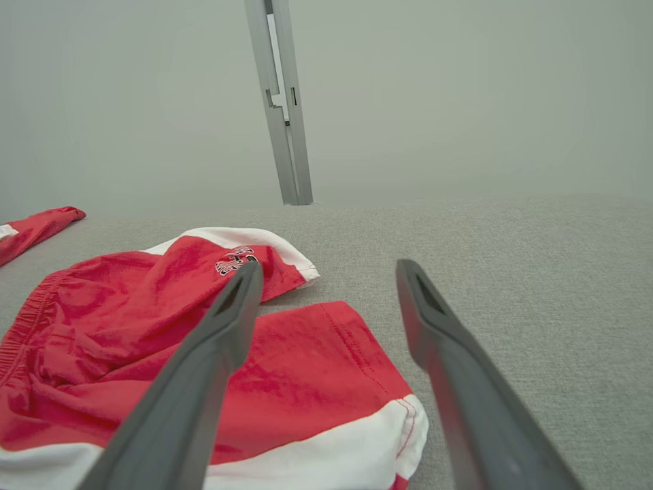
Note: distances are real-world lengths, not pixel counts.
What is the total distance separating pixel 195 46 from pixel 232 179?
28.9 cm

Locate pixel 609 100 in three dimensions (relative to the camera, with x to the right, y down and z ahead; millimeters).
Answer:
(548, -280, 642)

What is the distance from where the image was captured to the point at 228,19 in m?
0.646

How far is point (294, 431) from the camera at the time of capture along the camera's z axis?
0.181 meters

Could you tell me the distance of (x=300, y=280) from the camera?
28.8cm

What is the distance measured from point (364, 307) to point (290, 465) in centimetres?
14.1

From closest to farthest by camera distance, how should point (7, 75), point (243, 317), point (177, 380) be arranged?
1. point (177, 380)
2. point (243, 317)
3. point (7, 75)

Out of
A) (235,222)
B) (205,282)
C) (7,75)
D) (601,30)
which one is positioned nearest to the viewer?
(205,282)

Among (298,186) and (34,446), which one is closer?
(34,446)

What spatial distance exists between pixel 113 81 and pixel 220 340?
88.1 centimetres

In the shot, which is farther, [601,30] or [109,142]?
[109,142]

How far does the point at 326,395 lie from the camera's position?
196 mm

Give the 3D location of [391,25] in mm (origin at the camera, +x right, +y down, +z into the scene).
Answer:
(122, -410, 621)

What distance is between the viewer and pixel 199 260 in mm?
336

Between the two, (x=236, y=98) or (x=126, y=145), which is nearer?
(x=236, y=98)

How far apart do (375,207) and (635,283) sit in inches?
10.98

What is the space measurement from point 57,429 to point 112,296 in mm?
143

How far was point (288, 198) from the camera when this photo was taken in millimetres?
825

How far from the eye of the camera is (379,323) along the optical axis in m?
0.271

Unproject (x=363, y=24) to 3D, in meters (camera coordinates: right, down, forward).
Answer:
(0.070, -0.414, 0.625)

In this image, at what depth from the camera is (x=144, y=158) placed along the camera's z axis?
0.812 meters

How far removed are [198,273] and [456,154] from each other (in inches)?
24.22

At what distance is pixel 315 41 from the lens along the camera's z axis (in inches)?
25.53
